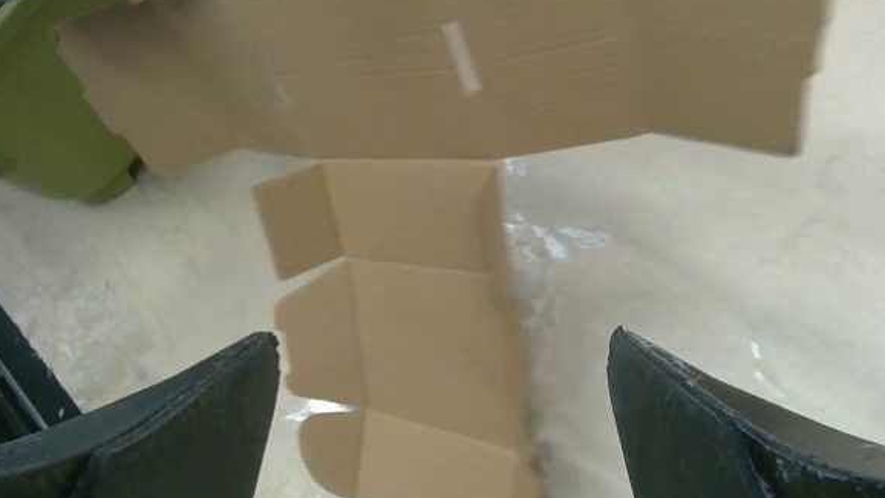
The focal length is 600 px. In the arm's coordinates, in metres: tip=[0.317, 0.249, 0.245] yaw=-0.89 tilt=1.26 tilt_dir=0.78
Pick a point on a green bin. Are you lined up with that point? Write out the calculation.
Green bin: at (20, 120)
Where the gripper would land if lowered vertically: (559, 434)
Offset right in the picture ≈ -0.333 m
Offset up in the picture ≈ 0.203 m
Picture right, in the arm's axes = (cos(yaw), sin(yaw)) = (cos(-0.89), sin(-0.89)) = (0.629, -0.777)
Picture up, in the arm's axes = (-sin(yaw), cos(yaw)) = (0.777, 0.629)
Move = offset right × picture right + offset up × picture up = -0.333 × (0.629, -0.777) + 0.203 × (0.777, 0.629) = (-0.052, 0.386) m
Goal = tip + move = (0.317, 0.249) + (-0.052, 0.386) = (0.265, 0.635) m
Distance to move = √((-0.052)² + 0.386²) = 0.389 m
Lined up (within 0.02 m)? 0.389 ≥ 0.02, so no
